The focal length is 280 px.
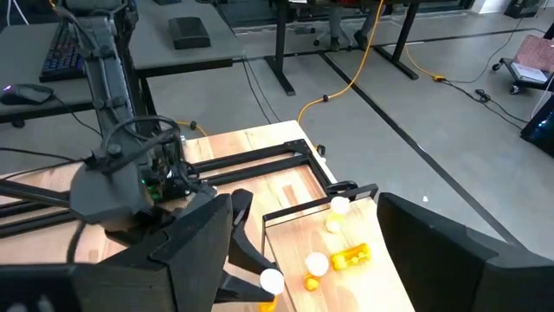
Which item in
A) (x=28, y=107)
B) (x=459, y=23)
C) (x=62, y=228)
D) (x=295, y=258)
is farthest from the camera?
(x=459, y=23)

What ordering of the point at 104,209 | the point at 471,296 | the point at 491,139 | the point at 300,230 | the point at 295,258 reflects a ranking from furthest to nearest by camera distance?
the point at 491,139 > the point at 300,230 > the point at 295,258 > the point at 104,209 > the point at 471,296

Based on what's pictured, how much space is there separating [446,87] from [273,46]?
6.205ft

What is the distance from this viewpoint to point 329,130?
2223mm

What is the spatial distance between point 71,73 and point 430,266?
1.048 metres

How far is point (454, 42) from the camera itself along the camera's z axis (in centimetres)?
364.7

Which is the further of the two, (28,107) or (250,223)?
(28,107)

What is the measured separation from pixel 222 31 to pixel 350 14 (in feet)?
10.374

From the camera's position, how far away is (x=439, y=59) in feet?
10.661

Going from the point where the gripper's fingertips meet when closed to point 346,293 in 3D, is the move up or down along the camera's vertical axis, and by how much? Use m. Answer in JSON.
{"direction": "down", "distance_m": 0.166}

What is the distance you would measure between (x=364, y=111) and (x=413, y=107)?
0.472 m

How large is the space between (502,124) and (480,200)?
40.96 inches

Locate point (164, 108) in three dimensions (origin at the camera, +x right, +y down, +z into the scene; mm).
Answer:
(-963, -382, 2272)

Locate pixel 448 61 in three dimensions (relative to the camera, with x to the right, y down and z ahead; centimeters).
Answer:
(192.0, -109.6, 322.8)

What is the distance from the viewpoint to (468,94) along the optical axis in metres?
2.736

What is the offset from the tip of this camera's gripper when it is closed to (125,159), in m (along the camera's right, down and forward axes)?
(-0.163, -0.015, 0.162)

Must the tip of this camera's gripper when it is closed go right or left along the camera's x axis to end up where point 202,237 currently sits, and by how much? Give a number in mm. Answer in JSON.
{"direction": "left", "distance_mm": 32}

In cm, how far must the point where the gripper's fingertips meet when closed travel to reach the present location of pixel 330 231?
35.1

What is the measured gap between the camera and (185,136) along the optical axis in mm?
2046

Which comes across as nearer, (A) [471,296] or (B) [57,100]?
(A) [471,296]

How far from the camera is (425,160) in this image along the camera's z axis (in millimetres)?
2040

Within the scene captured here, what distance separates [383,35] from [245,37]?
69.20 inches

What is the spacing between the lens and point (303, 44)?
3.315m

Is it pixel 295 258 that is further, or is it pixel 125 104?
pixel 295 258

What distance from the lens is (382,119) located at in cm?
236.7

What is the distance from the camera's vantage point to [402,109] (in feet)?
8.161

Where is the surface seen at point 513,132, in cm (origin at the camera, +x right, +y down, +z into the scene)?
(194.0, -19.9, 234.0)
